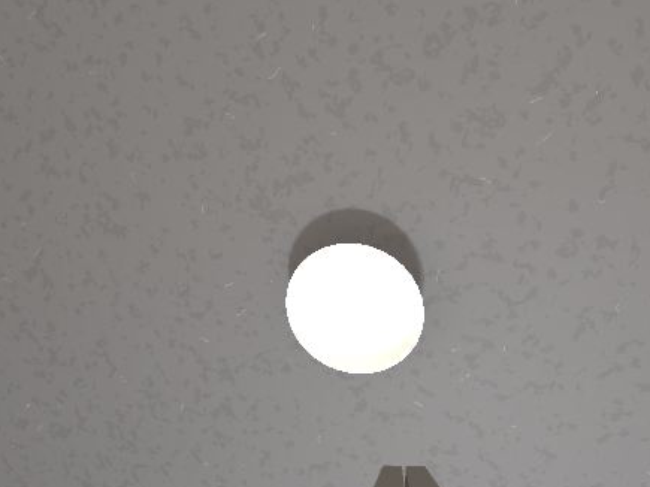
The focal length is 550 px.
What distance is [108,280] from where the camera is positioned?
0.492 metres

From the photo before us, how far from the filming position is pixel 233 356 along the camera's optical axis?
0.480 m

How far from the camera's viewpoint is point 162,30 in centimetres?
41.6

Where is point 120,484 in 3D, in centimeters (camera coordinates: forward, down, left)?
(56.1, 24.9, 20.8)

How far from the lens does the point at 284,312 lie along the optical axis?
45.4cm

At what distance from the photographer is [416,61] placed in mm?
374

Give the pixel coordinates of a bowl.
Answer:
(354,308)

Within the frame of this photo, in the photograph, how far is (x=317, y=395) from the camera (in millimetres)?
468

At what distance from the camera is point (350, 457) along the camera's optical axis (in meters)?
0.478

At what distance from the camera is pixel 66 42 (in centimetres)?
43.9
